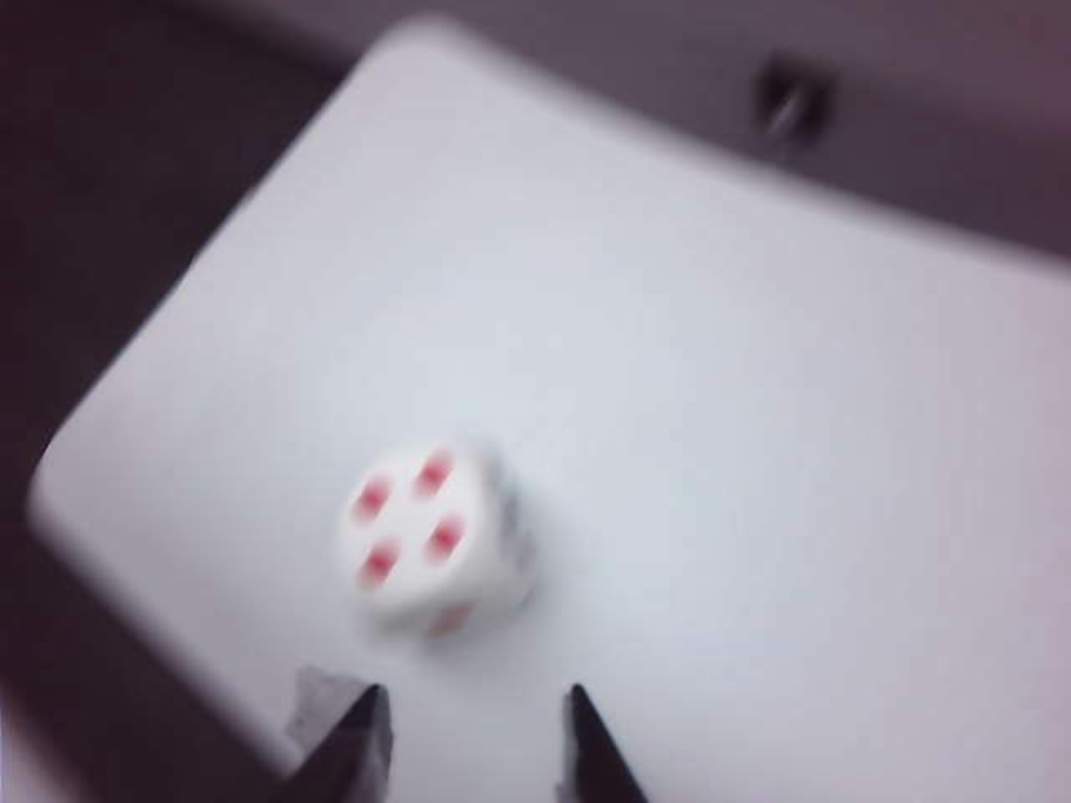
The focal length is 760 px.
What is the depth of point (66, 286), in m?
1.620
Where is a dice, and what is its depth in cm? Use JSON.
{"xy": [432, 534], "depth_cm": 37.0}
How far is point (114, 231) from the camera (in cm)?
165.1
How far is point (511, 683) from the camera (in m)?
0.414
